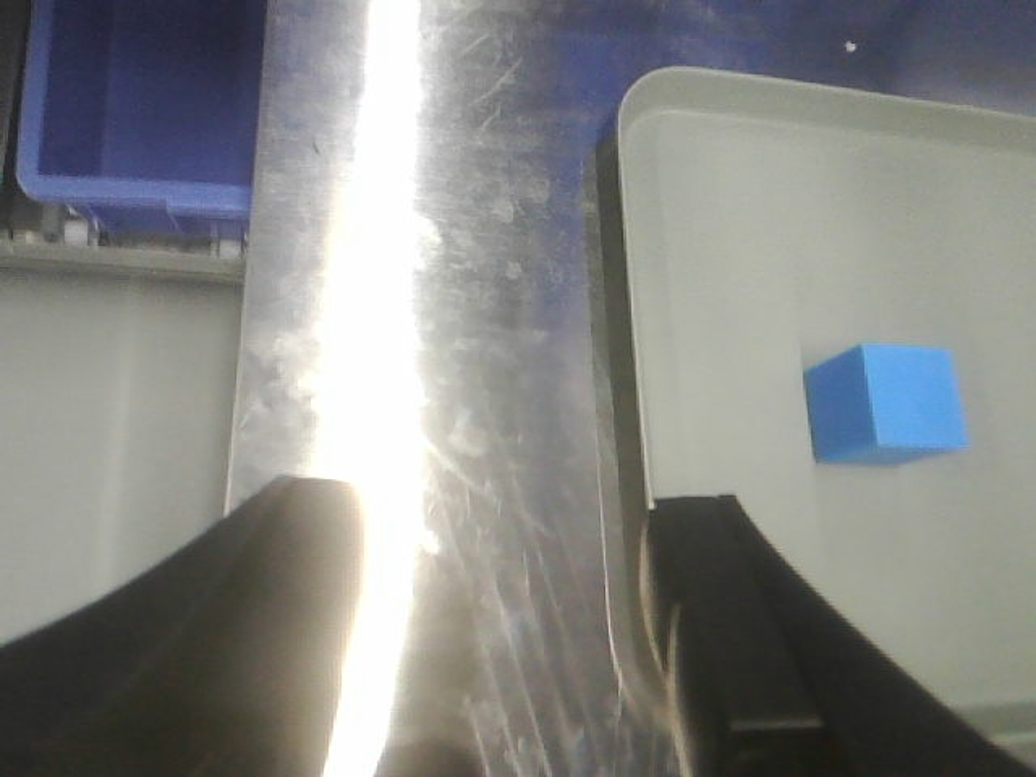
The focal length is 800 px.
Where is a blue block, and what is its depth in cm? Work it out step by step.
Position in the image: (883, 403)
Opposite edges: (876, 343), (893, 464)
Size in pixels = √((893 - 876)² + (464 - 343)²) = 122 px
Actual size ≈ 4.3 cm
Depth = focal length × actual size / size in pixels = 800 × 4.3 / 122 = 28.2 cm
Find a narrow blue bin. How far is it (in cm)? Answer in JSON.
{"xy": [141, 88], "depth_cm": 79.8}
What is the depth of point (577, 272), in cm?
29.4
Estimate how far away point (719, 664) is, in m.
0.08
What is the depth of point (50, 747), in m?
0.06
